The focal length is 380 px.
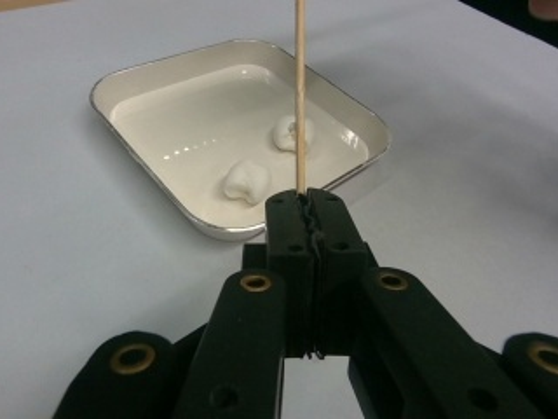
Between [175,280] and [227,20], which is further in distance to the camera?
[227,20]

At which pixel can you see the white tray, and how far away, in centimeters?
[157,74], 25.9 centimeters

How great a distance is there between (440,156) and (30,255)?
25.9 centimetres

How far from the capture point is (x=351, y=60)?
0.341m

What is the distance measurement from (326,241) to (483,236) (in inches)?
7.33

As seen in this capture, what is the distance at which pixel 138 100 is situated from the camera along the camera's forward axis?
253 millimetres

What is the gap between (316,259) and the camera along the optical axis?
8.1cm

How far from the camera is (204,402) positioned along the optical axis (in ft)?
0.155

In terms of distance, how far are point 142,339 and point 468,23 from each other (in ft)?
1.654

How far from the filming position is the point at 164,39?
12.33 inches

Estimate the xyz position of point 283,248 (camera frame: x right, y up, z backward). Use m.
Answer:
(0.001, -0.008, -0.081)

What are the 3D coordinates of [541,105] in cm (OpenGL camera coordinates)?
(23.4, 9.3, -34.4)

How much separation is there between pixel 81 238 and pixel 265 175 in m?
0.103

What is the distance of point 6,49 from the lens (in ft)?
0.881

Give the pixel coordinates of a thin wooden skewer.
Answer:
[299,86]

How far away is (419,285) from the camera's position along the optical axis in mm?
74

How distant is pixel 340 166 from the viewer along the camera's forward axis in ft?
0.806

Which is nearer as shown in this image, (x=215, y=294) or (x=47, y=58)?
(x=215, y=294)

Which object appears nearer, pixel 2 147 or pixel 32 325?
pixel 32 325
